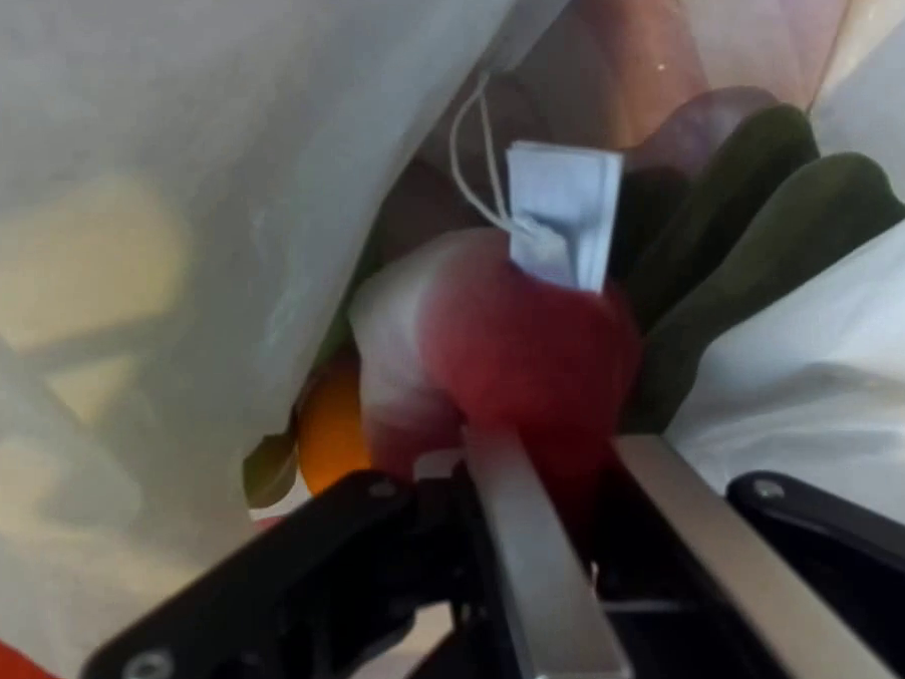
the orange ball seen at x=340, y=396 range from camera: 18.7 centimetres
the white tag seen at x=563, y=179 range from camera: 12.6 centimetres
the white tag seen at x=563, y=179 aperture needed: 1.8 centimetres
